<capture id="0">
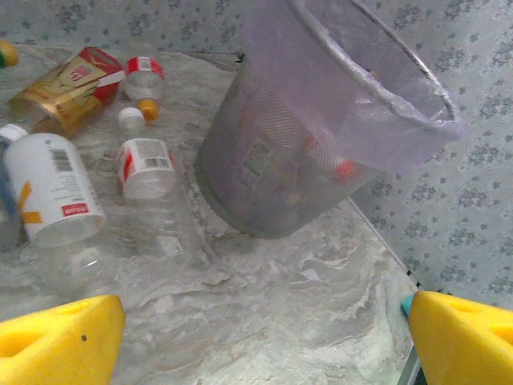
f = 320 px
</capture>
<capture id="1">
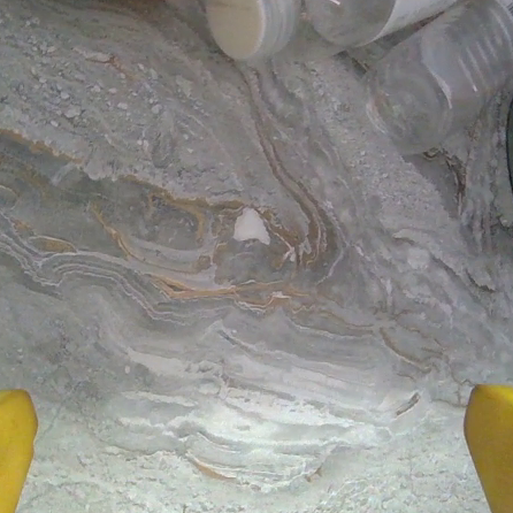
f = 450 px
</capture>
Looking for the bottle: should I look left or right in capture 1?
right
